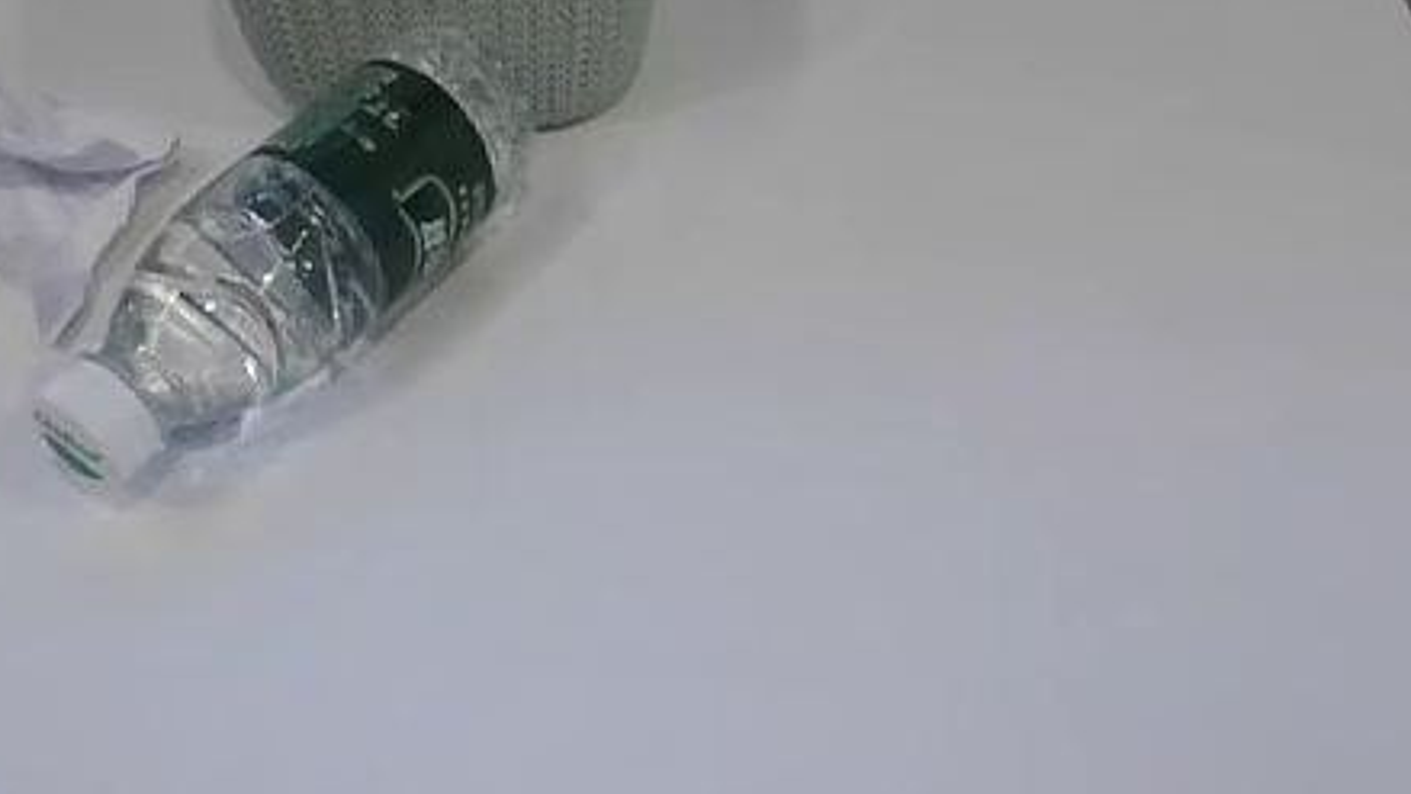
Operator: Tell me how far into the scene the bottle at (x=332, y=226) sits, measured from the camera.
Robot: approx. 0.44 m
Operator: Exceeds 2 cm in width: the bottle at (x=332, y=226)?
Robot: yes
